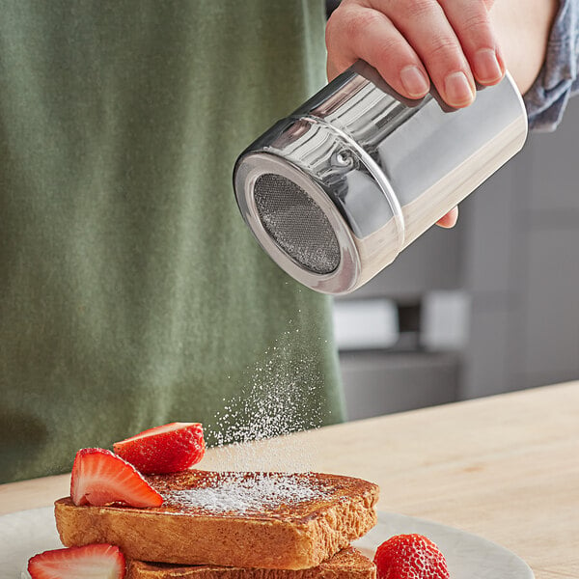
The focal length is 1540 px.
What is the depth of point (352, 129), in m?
0.508
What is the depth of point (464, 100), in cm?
51.3
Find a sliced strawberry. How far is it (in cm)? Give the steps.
Position in the image: (109, 482)
Edge pixels: (72, 468), (162, 499)
Size in pixels = sqrt((162 - 72)^2 + (499 - 468)^2) = 95 px
Physical size ≈ 3.4 cm
Depth = focal length * physical size / size in pixels = 1540 * 3.4 / 95 = 55.1 cm
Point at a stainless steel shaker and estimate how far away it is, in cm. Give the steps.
Position in the image: (370, 175)
Edge pixels: (251, 227), (523, 105)
Size in pixels = sqrt((523 - 251)^2 + (227 - 105)^2) = 298 px
Physical size ≈ 9.9 cm
Depth = focal length * physical size / size in pixels = 1540 * 9.9 / 298 = 51.2 cm
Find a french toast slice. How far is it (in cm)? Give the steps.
Position in the image: (232, 519)
Edge pixels: (58, 528), (373, 513)
Size in pixels = sqrt((373 - 58)^2 + (528 - 513)^2) = 315 px
Physical size ≈ 11.4 cm
Depth = focal length * physical size / size in pixels = 1540 * 11.4 / 315 = 55.7 cm
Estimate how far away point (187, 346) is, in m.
0.778
